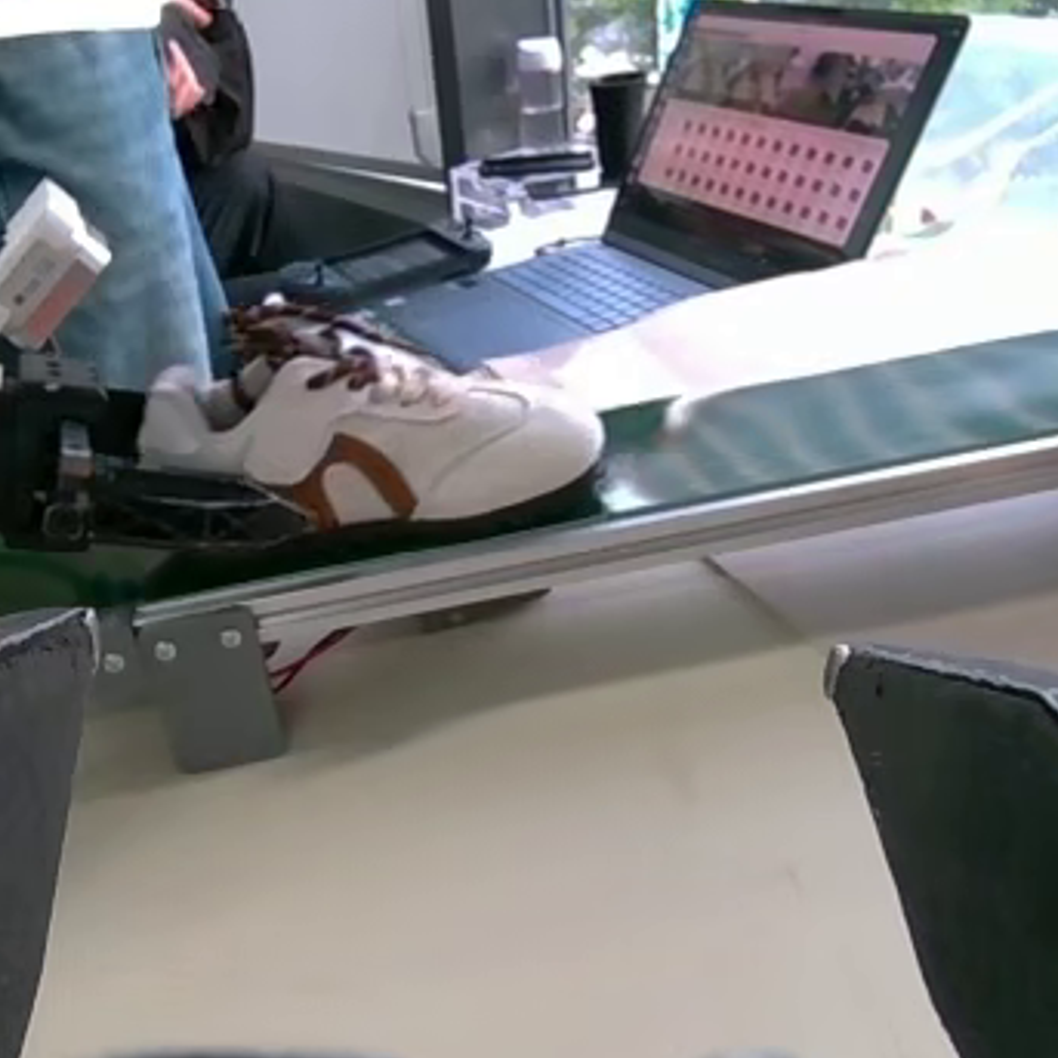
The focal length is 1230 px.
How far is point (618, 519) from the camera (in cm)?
41.1
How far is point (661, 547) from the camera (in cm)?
41.5
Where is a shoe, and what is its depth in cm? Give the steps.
Location: (334, 417)
Edges: (184, 374), (572, 505)
Span in pixels = √((572 − 184)² + (505 − 374)²) = 410 px
Physical span ≈ 13.9 cm
Depth = focal length × physical span ÷ span in pixels = 1230 × 13.9 ÷ 410 = 41.7 cm
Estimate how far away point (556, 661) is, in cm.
45.6
